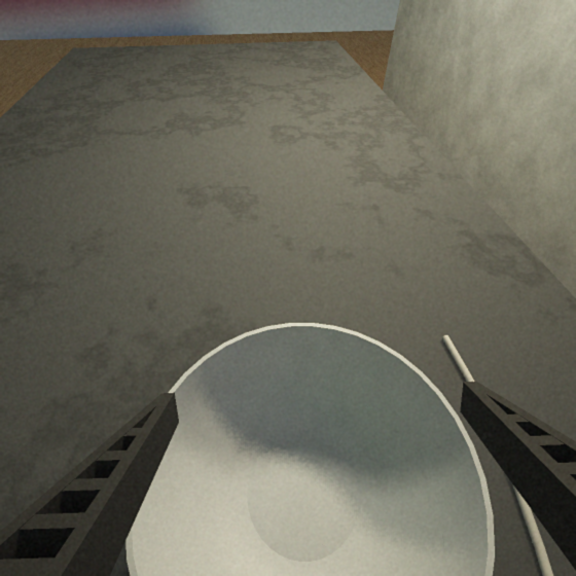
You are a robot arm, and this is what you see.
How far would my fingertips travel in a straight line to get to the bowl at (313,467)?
16.2 cm
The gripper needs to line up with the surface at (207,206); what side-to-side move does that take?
left: 12.4 cm
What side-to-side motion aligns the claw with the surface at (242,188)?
left: 8.0 cm
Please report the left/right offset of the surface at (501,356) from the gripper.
right: 18.6 cm
